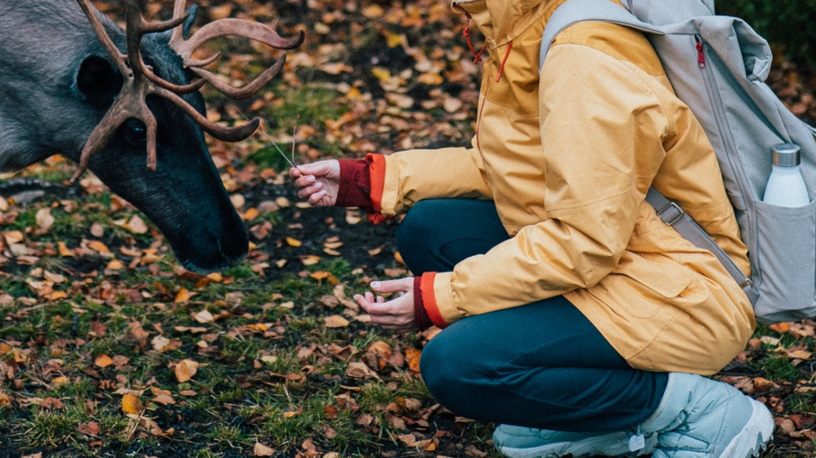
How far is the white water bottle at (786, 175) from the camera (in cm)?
294.3
